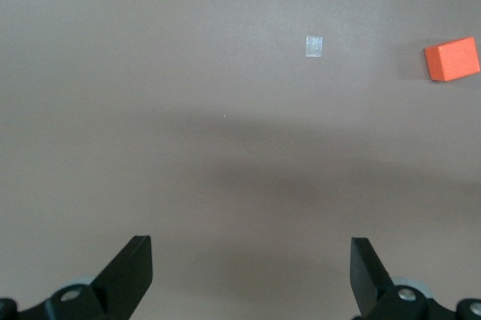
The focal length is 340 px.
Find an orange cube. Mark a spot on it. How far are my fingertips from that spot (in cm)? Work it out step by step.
Where the fingertips would meet: at (252, 244), depth ≈ 16.4 cm
Orange cube: at (451, 60), depth ≈ 45.4 cm
Forward = object depth − fingertip depth = 45.4 − 16.4 = 29.0 cm
Right of the fingertips ≈ 25.1 cm
Down from the fingertips ≈ -13.9 cm
Straight-line distance = √(forward² + right² + down²) = √(29.0² + 25.1² + (-13.9)²) = 40.8 cm
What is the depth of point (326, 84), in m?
0.512
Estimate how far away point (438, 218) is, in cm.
53.9
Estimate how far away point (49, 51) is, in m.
0.518
